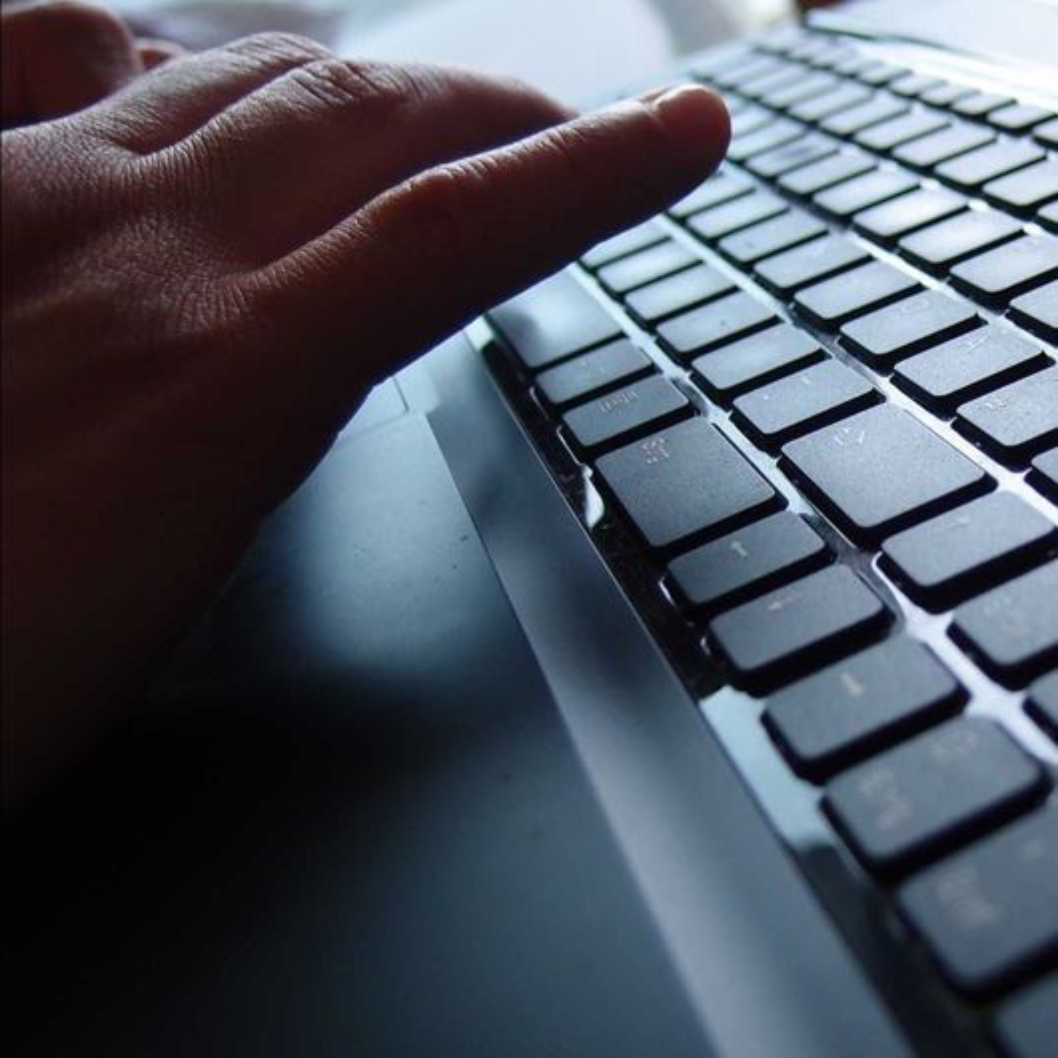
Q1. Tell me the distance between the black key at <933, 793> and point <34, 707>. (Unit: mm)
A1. 76mm

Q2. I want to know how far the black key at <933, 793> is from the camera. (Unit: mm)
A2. 126mm

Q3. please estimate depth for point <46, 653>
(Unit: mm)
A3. 153mm

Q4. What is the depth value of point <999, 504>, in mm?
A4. 145mm

